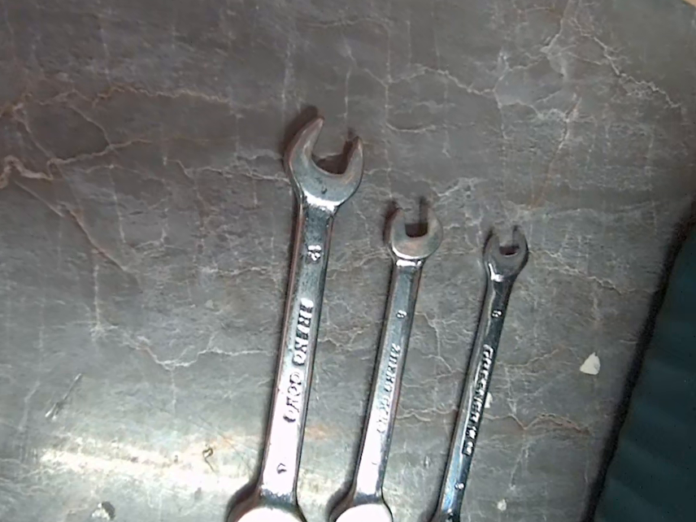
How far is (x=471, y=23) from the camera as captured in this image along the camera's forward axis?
199mm

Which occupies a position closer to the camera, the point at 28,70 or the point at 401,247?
the point at 28,70

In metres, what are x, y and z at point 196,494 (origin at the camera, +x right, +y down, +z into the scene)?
(-0.054, 0.076, 0.186)

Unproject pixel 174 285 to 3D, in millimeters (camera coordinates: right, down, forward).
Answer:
(-58, 8, 173)

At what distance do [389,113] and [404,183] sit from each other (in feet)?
0.08

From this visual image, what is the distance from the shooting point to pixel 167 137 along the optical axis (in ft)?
0.55

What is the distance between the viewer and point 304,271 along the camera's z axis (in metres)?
0.19

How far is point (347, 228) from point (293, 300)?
3.0cm

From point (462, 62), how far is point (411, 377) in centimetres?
10.7

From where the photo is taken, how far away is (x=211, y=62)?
0.552 ft

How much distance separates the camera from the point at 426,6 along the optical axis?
19.2 cm

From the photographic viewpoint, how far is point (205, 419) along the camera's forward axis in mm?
183

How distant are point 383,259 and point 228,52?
0.09 m

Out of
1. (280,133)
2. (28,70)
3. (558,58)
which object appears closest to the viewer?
(28,70)

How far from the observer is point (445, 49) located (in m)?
0.20

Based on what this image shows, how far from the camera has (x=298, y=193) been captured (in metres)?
0.18

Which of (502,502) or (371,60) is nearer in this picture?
(371,60)

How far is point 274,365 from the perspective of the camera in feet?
0.62

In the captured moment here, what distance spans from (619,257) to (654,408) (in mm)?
54

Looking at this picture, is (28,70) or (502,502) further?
(502,502)

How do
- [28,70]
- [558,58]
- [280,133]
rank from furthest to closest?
[558,58]
[280,133]
[28,70]

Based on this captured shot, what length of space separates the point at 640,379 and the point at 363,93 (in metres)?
0.15

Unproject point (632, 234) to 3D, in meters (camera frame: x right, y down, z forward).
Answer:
(0.109, -0.010, 0.235)
